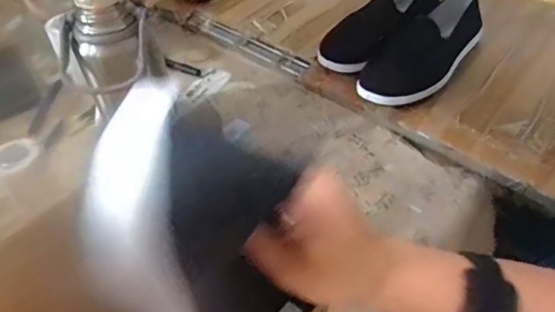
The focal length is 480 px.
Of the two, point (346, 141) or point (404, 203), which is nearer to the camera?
point (404, 203)

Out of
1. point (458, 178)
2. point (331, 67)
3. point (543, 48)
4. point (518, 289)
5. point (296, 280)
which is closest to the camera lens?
point (296, 280)

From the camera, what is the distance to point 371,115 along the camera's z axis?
691 mm

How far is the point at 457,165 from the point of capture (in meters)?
0.63

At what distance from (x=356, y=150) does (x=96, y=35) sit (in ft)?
1.19

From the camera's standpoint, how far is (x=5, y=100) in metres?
1.04

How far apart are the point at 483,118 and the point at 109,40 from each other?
0.48 metres

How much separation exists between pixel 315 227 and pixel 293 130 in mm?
432

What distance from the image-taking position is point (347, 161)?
2.113ft

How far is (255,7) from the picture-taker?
92.7cm

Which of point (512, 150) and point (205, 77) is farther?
point (205, 77)

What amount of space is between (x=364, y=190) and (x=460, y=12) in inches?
14.64

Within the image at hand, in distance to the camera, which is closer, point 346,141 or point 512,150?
point 512,150

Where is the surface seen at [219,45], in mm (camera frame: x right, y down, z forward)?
(-104, -203, 863)

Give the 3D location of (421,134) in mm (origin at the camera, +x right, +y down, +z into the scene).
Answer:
(197, -29, 637)

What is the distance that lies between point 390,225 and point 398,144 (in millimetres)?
132

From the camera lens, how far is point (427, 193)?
615 millimetres

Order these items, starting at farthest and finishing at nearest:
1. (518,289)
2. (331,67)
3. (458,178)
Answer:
1. (331,67)
2. (458,178)
3. (518,289)

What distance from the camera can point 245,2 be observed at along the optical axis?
934 millimetres

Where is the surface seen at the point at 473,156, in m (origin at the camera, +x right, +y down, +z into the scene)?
(0.254, 0.001, 0.604)

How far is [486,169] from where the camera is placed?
1.965 ft

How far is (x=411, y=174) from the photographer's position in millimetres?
634

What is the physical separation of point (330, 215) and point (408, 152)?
16.12 inches
